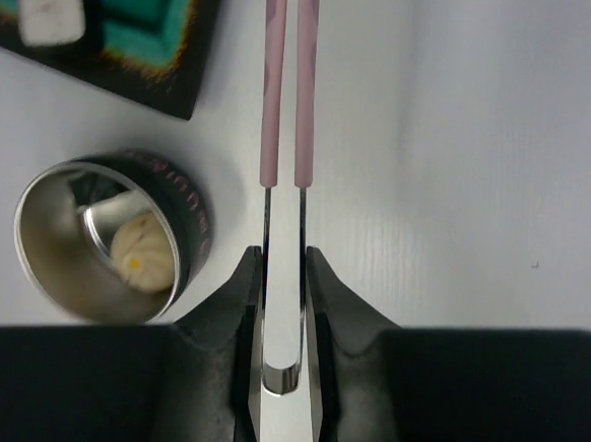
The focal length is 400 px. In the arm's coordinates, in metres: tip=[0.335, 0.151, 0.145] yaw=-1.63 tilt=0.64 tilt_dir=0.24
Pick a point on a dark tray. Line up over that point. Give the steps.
Dark tray: at (160, 0)
Spot straight below the gripper: (328, 180)
Error right in the image ≈ -0.108 m
Error up in the image ≈ 0.118 m
Image right, in the arm's axes = (cos(yaw), sin(yaw)) = (cos(-1.63), sin(-1.63)) = (-0.059, -0.998)
Image up, in the arm's axes = (-sin(yaw), cos(yaw)) = (0.998, -0.059)
Move = error right * image right + error up * image up = -0.108 * (-0.059, -0.998) + 0.118 * (0.998, -0.059) = (0.124, 0.101) m
New position = tip + move = (0.335, 0.151) + (0.124, 0.101) = (0.459, 0.252) m
Distance to move = sqrt(0.124^2 + 0.101^2) = 0.160 m
Lined up already (within 0.02 m)? 0.160 >= 0.02, so no
